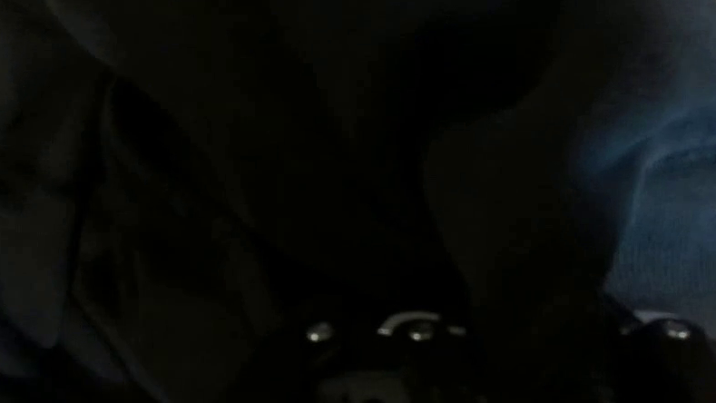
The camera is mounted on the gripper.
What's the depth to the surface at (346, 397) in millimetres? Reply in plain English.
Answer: Maybe 115 millimetres.
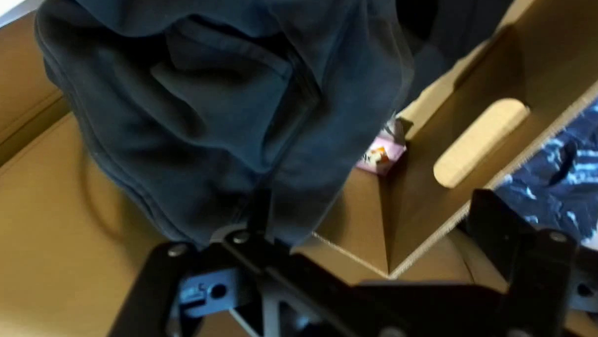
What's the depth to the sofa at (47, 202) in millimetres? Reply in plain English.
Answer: Maybe 305 millimetres.
